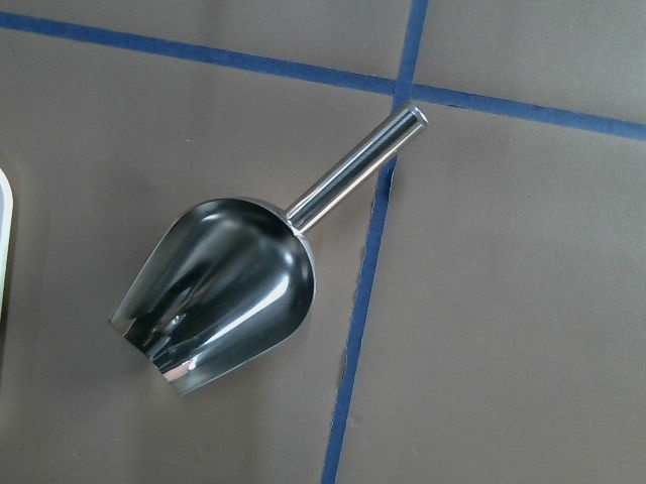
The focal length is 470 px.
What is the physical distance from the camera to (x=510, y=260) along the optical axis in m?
0.32

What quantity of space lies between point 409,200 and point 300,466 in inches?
8.07

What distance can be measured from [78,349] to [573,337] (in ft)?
1.13

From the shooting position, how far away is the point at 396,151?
262 mm

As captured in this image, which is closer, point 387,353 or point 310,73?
point 310,73

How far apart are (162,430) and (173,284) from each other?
116 mm

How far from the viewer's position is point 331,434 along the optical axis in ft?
1.09

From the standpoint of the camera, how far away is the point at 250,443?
0.33 m

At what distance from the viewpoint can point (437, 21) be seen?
29.9 cm

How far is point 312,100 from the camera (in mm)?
306

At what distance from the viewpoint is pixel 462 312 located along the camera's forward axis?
320 mm

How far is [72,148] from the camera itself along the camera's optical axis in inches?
12.32

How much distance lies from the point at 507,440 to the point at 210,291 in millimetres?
232

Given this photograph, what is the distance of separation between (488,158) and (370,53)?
0.10 meters

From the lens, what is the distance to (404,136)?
25.5 centimetres

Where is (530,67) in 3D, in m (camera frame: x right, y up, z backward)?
(0.133, 0.112, -0.301)

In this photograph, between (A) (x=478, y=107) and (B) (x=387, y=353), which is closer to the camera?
(A) (x=478, y=107)

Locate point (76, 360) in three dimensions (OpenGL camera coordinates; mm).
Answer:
(-176, -85, -330)

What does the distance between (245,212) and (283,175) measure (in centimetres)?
4.9

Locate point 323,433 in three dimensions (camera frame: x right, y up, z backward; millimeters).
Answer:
(-1, -137, -332)
